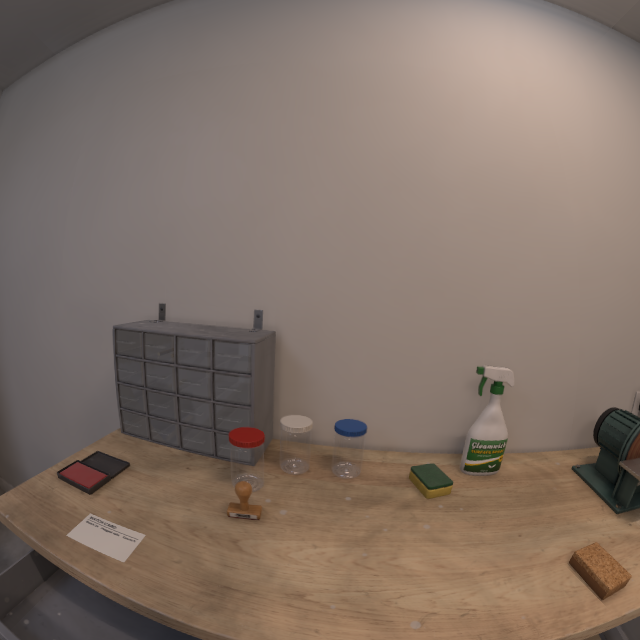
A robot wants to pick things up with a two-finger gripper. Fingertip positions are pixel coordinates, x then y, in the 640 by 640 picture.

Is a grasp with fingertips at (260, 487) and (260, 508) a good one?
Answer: No

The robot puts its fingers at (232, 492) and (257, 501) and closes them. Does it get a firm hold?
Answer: Yes

